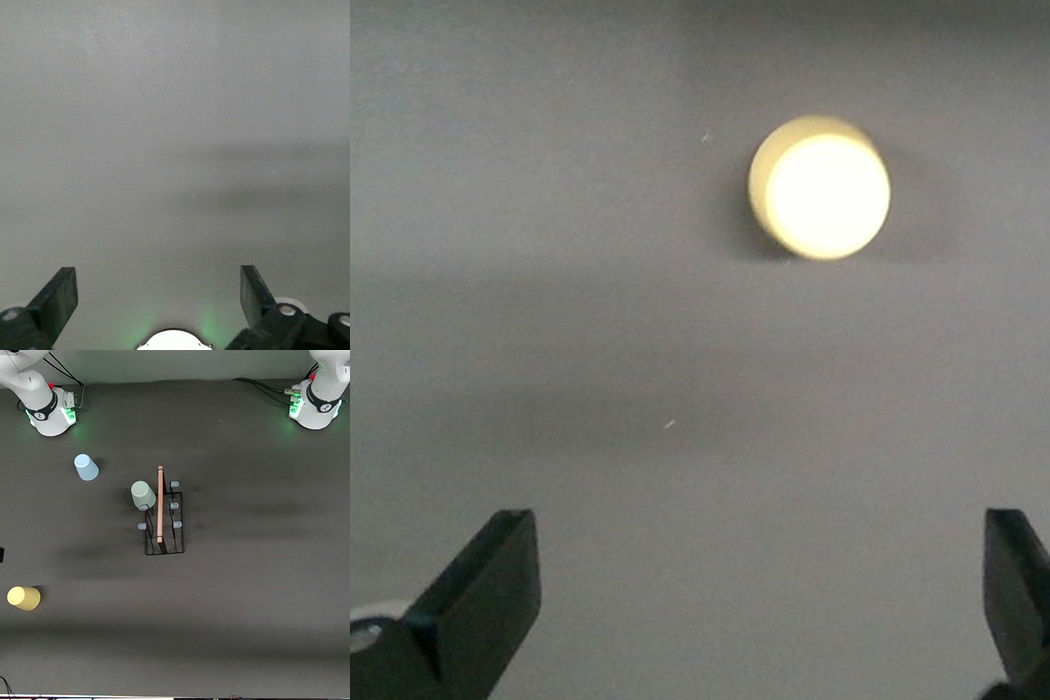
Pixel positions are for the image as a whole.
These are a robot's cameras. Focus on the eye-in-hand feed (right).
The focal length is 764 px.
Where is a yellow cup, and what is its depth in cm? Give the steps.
Location: (820, 187)
Edge pixels: (772, 236), (868, 140)
Size in the image = sqrt((868 - 772)^2 + (236 - 140)^2) = 136 px
Actual size: about 6.3 cm
Distance from the camera = focal length * actual size / size in the image = 764 * 6.3 / 136 = 35.4 cm
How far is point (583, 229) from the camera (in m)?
0.435
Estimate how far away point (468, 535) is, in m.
0.467
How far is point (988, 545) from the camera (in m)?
0.146
